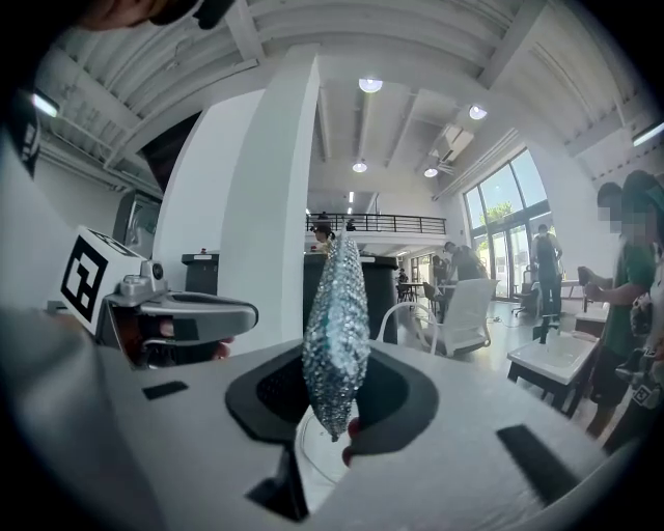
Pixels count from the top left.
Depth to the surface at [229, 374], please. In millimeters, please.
roughly 49 millimeters
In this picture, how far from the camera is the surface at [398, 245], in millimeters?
roughly 6576 millimeters
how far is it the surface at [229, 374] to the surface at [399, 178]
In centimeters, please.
roughly 751.1 centimeters
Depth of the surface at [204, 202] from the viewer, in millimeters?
roughly 1067 millimeters
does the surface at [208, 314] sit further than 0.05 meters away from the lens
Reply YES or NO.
YES
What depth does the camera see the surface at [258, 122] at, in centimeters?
roughly 45.5 centimeters
